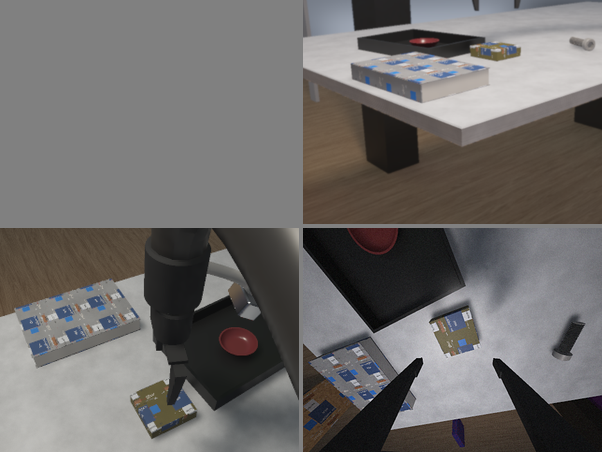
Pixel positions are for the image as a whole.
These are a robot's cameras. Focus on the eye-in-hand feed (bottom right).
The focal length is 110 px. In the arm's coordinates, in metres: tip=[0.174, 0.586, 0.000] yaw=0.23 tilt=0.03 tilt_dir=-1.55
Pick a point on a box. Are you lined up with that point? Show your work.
Box: pixel (455, 332)
Where the gripper would land: (457, 336)
Gap right in the image ≈ -0.003 m
Gap up in the image ≈ 0.008 m
Image right, in the arm's axes = (cos(yaw), sin(yaw)) = (cos(0.23), sin(0.23)) = (0.974, 0.228)
Image up, in the arm's axes = (-sin(yaw), cos(yaw)) = (-0.228, 0.974)
Move = gap right × image right + gap up × image up = -0.003 × (0.974, 0.228) + 0.008 × (-0.228, 0.974) = (-0.005, 0.007) m
Target = tip + move = (0.174, 0.586) + (-0.005, 0.007) = (0.169, 0.593) m
Distance to move = √((-0.005)² + 0.007²) = 0.009 m
Lined up (within 0.02 m)? 0.009 < 0.02, so yes
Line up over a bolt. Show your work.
Bolt: pixel (568, 342)
Where the gripper would land: (457, 336)
Gap right in the image ≈ 0.223 m
Gap up in the image ≈ -0.016 m
Image right, in the arm's axes = (cos(yaw), sin(yaw)) = (cos(0.23), sin(0.23)) = (0.974, 0.228)
Image up, in the arm's axes = (-sin(yaw), cos(yaw)) = (-0.228, 0.974)
Move = gap right × image right + gap up × image up = 0.223 × (0.974, 0.228) + (-0.016) × (-0.228, 0.974) = (0.221, 0.035) m
Target = tip + move = (0.174, 0.586) + (0.221, 0.035) = (0.395, 0.621) m
Distance to move = √(0.221² + 0.035²) = 0.224 m
Lined up before the move (within 0.02 m)? 0.224 ≥ 0.02, so no
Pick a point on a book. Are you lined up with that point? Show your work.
Book: pixel (359, 373)
Where the gripper would land: (457, 336)
Gap right in the image ≈ -0.238 m
Gap up in the image ≈ -0.094 m
Image right, in the arm's axes = (cos(yaw), sin(yaw)) = (cos(0.23), sin(0.23)) = (0.974, 0.228)
Image up, in the arm's axes = (-sin(yaw), cos(yaw)) = (-0.228, 0.974)
Move = gap right × image right + gap up × image up = -0.238 × (0.974, 0.228) + (-0.094) × (-0.228, 0.974) = (-0.210, -0.146) m
Target = tip + move = (0.174, 0.586) + (-0.210, -0.146) = (-0.036, 0.440) m
Distance to move = √((-0.210)² + (-0.146)²) = 0.256 m
Lined up (within 0.02 m)? 0.256 ≥ 0.02, so no
